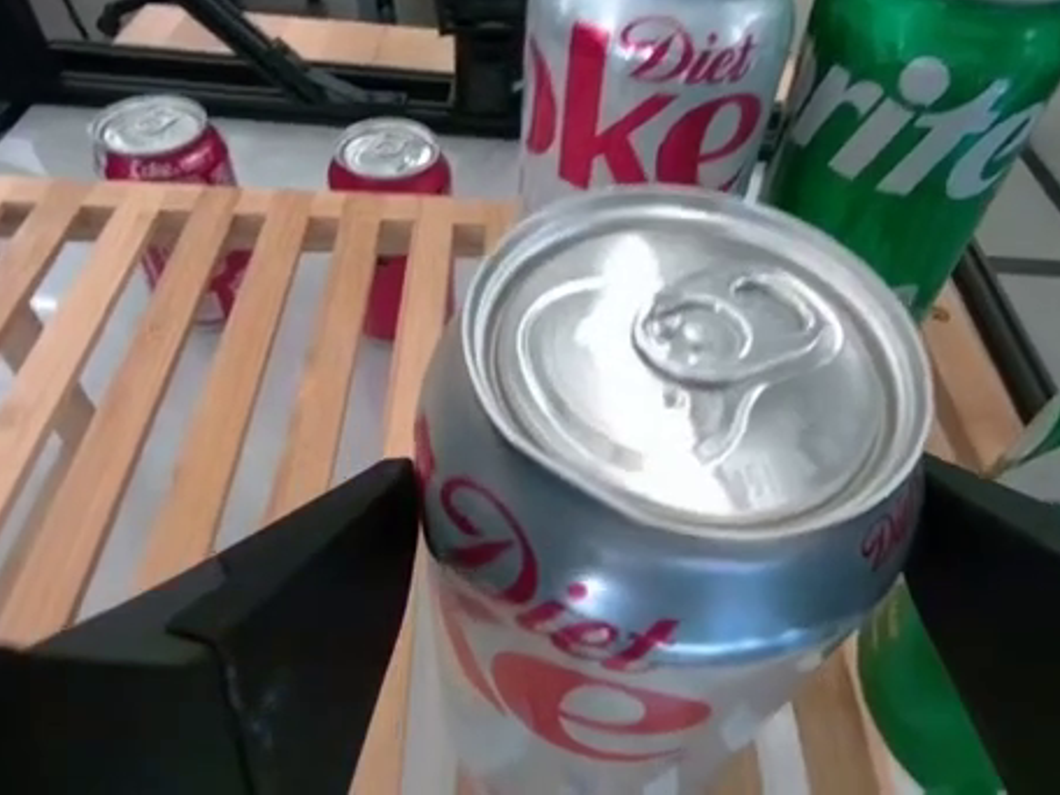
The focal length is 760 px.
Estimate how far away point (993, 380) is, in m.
0.26
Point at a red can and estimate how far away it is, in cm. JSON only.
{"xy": [389, 159], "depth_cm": 38.7}
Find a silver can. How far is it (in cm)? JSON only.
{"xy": [659, 31], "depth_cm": 16.4}
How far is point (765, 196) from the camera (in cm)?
23.6
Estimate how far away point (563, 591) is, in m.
0.08
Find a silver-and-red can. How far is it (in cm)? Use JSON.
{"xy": [677, 410], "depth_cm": 8.6}
